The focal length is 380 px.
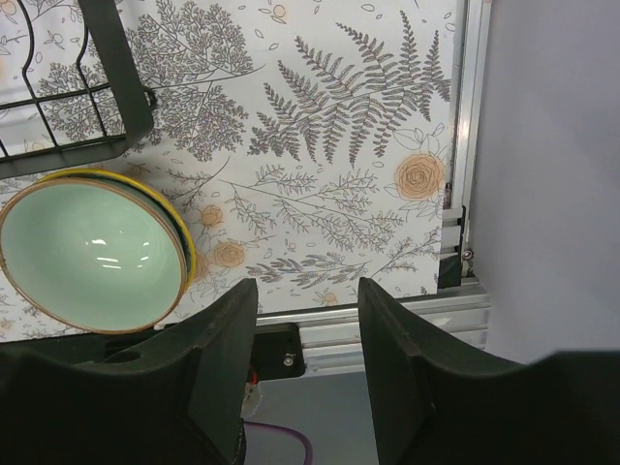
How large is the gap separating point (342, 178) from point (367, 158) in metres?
0.025

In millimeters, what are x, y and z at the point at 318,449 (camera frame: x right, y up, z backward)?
(10, -271, -482)

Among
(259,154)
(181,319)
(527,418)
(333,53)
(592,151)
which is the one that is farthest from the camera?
(181,319)

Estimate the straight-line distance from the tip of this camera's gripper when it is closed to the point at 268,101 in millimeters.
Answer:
175

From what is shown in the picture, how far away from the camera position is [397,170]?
1.005 ft

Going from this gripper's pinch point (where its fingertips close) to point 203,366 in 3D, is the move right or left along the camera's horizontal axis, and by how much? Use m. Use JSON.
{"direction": "left", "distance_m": 0.020}

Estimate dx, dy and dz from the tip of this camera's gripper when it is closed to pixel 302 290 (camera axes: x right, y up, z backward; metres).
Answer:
(-0.006, -0.031, -0.210)

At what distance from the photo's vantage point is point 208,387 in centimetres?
8.1

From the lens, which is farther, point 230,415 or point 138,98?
point 138,98

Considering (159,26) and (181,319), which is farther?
(181,319)

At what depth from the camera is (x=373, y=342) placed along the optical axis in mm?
114

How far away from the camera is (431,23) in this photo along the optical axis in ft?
0.838

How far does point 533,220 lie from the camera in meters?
0.279

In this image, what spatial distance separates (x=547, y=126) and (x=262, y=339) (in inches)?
11.87

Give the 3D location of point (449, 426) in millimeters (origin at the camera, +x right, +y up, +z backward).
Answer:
(21, -28, -56)

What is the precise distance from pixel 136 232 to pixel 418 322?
24.0cm

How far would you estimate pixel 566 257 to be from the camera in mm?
246

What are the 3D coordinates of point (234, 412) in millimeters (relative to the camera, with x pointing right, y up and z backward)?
(-21, -50, -107)

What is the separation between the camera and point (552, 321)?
273 millimetres

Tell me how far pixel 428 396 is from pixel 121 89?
232 millimetres

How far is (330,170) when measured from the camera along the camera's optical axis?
0.303 metres

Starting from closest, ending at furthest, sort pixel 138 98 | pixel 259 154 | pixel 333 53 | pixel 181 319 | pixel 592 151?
1. pixel 592 151
2. pixel 138 98
3. pixel 333 53
4. pixel 259 154
5. pixel 181 319

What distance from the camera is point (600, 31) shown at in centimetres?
19.2

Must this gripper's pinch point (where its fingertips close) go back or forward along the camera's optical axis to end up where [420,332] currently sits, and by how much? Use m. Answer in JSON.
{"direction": "back", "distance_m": 0.060}

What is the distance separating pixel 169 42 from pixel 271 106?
7.9 centimetres

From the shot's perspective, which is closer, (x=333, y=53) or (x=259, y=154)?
(x=333, y=53)

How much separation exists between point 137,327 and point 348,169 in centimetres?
20.0
